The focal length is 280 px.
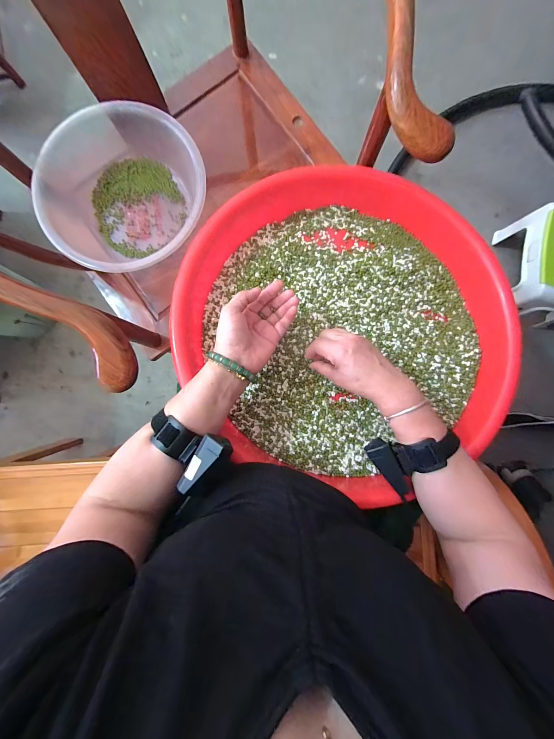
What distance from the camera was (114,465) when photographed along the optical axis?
0.311 metres

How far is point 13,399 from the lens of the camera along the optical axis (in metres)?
0.972

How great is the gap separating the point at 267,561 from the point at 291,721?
0.248 ft

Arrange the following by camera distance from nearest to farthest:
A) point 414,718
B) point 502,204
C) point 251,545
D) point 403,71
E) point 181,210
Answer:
point 414,718, point 251,545, point 403,71, point 181,210, point 502,204

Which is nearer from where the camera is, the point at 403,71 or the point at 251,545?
the point at 251,545

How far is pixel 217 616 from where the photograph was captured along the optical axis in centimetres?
17.0

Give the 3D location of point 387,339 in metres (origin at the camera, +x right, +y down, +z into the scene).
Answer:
(0.185, -0.050, 0.469)

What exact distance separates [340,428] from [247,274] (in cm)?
29.6

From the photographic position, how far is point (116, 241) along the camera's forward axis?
0.576m

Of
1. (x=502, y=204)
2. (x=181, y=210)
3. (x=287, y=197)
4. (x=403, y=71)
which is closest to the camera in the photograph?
(x=403, y=71)

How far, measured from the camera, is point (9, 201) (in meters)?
1.004

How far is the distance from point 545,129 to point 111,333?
1.601 metres

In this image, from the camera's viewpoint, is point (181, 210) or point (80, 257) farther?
point (181, 210)

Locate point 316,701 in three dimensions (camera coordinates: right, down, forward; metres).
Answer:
(0.023, 0.192, 0.163)

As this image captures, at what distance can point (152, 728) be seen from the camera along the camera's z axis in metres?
0.127

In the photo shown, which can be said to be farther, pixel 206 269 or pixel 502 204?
pixel 502 204

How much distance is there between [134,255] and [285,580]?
616mm

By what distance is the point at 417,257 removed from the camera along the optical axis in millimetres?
508

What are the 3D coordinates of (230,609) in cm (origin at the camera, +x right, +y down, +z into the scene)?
(-2.9, 15.0, 17.6)

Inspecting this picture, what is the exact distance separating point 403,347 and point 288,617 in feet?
1.332

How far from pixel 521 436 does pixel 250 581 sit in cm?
95.9

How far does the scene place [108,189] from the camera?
572 millimetres

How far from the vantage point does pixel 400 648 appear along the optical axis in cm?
18.1
